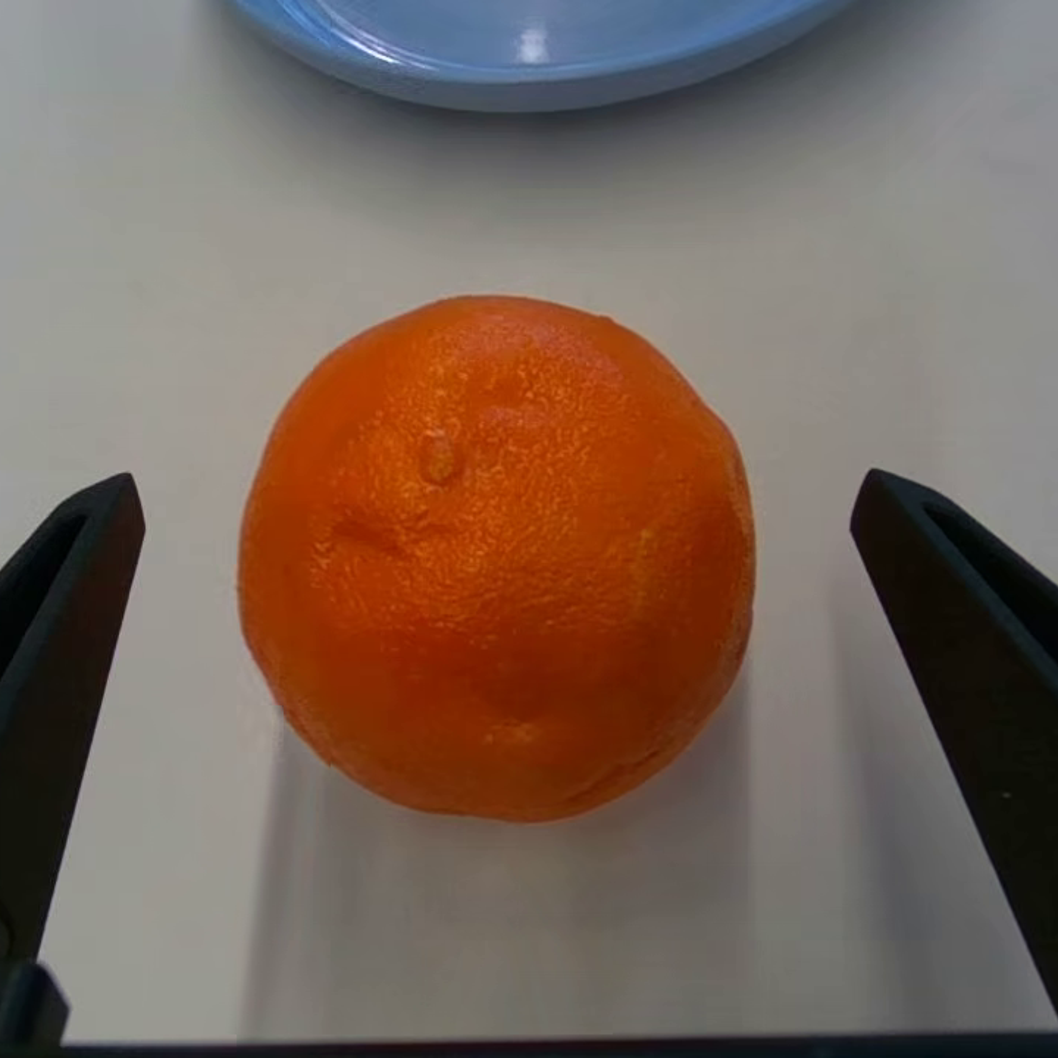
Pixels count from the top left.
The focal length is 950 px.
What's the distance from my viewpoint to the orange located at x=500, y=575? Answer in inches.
It's 4.2 inches away.
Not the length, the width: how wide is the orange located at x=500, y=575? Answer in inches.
It's about 2.6 inches across.
